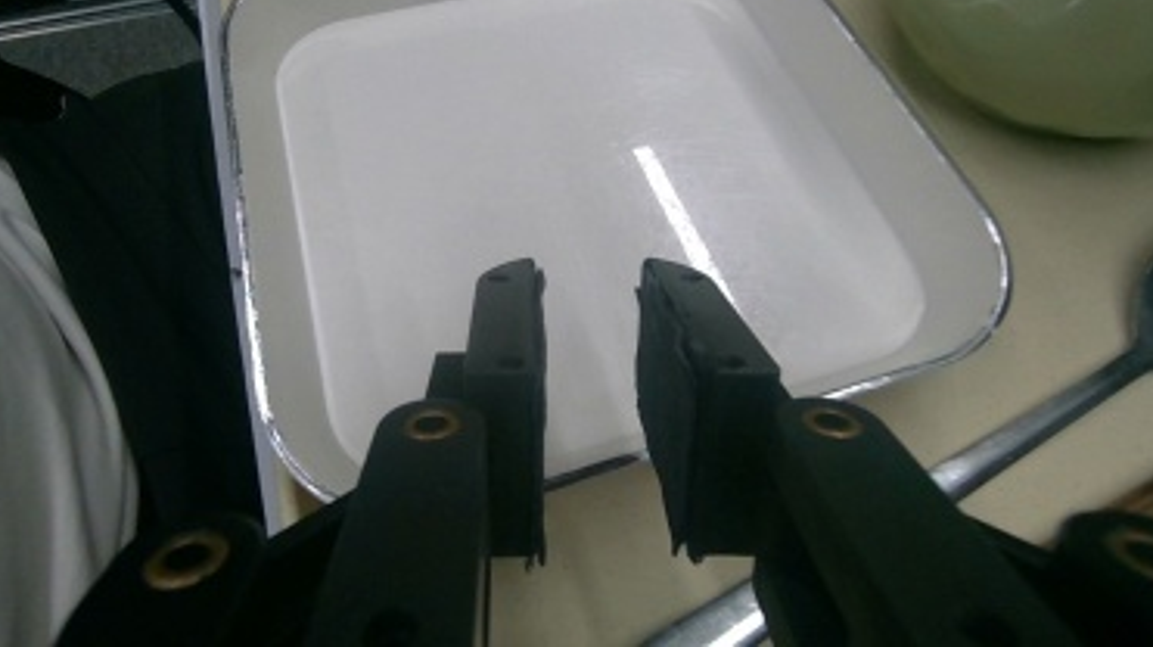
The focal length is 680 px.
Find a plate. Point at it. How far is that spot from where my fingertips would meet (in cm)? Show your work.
Where the fingertips would meet: pixel (583, 312), depth ~ 11.2 cm
Plate: pixel (573, 101), depth ~ 18.1 cm
Forward = object depth - fingertip depth = 18.1 - 11.2 = 6.9 cm
Right of the fingertips ~ 0.3 cm
Down from the fingertips ~ -5.3 cm
Total distance = sqrt(forward**2 + right**2 + down**2) = sqrt(6.9**2 + 0.3**2 + (-5.3)**2) = 8.7 cm
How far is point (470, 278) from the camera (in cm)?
15.5
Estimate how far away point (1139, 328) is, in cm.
14.7
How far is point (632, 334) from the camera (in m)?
0.149
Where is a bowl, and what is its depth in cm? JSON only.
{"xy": [1055, 7], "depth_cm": 14.2}
